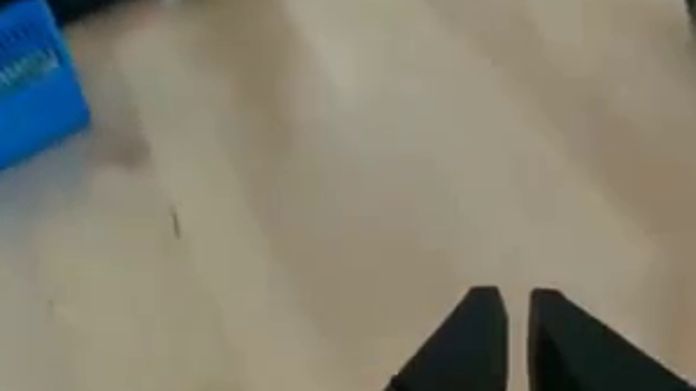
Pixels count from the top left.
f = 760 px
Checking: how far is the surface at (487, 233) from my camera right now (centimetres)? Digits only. 44.3
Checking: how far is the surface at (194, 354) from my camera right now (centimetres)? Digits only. 44.7
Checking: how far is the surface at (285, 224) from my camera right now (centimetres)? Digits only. 49.0
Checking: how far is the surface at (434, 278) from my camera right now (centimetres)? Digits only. 43.4
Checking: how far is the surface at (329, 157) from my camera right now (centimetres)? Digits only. 51.7
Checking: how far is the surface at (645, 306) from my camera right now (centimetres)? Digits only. 38.6
